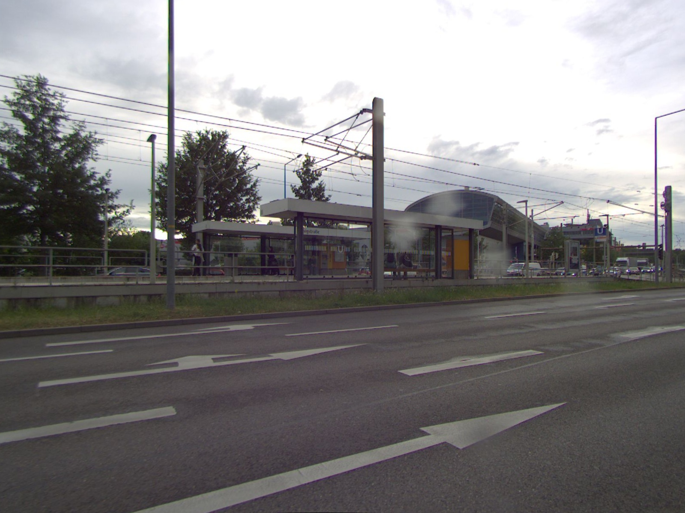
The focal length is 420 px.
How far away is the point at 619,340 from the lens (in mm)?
8178

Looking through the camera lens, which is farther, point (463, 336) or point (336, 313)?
point (336, 313)

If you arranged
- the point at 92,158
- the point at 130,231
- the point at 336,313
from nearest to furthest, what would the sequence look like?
the point at 336,313
the point at 92,158
the point at 130,231

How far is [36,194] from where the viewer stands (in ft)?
89.2

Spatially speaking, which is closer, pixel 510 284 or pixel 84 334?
pixel 84 334

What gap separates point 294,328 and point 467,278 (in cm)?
1317

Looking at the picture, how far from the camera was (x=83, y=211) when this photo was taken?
30.3 metres

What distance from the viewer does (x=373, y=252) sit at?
620 inches

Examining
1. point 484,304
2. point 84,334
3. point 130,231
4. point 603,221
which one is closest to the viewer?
point 84,334

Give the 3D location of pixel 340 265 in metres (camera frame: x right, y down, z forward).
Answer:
(-0.18, 0.56, 27.86)

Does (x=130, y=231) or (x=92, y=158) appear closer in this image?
(x=92, y=158)

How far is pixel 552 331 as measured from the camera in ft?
30.2

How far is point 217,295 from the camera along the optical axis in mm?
12313

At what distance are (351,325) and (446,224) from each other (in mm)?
11718

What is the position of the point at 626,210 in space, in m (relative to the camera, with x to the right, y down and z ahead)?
(23.36, -3.64, 35.76)

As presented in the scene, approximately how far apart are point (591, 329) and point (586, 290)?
13.7 metres

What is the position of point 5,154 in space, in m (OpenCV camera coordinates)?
(-21.91, -6.40, 26.65)

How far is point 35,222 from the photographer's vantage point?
27.6m

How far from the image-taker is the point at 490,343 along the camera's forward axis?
7.64 m

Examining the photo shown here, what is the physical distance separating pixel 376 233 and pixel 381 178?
1991mm

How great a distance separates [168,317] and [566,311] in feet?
35.7

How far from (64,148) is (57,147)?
2.38 m

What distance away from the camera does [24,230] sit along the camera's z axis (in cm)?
3015
